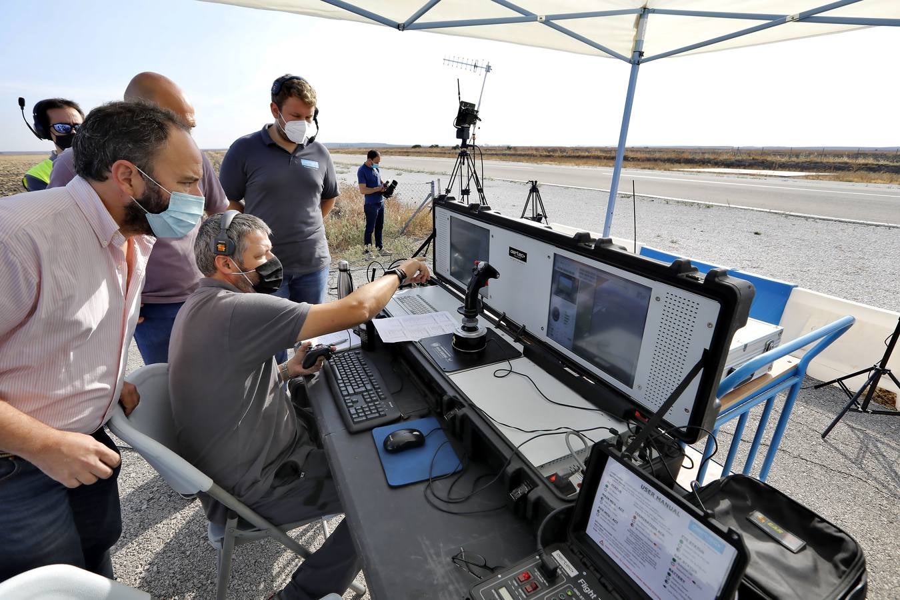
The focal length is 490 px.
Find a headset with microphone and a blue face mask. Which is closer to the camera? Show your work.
Headset with microphone: at (278, 89), depth ≈ 147.7 cm
Blue face mask: at (175, 213), depth ≈ 86.8 cm
Compare the depths: 86.8 < 147.7
Answer: blue face mask
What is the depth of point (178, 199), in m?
0.87
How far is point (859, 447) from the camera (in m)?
1.53
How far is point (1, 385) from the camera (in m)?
0.72
